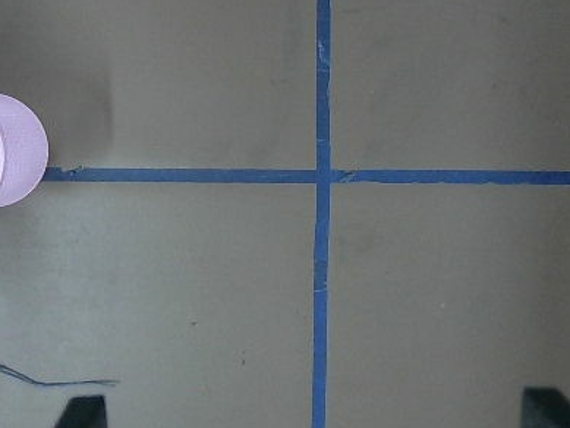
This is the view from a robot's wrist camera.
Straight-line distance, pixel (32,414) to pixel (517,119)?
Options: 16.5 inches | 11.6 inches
16.5 inches

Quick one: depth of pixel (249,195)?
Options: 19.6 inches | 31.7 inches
19.6 inches

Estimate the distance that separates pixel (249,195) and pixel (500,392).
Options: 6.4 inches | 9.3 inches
9.3 inches

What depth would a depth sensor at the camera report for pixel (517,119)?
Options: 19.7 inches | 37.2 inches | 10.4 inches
19.7 inches

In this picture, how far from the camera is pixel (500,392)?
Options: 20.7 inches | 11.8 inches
20.7 inches

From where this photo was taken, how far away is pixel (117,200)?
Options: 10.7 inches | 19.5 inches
19.5 inches

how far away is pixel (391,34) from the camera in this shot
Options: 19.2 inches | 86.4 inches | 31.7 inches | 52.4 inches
19.2 inches

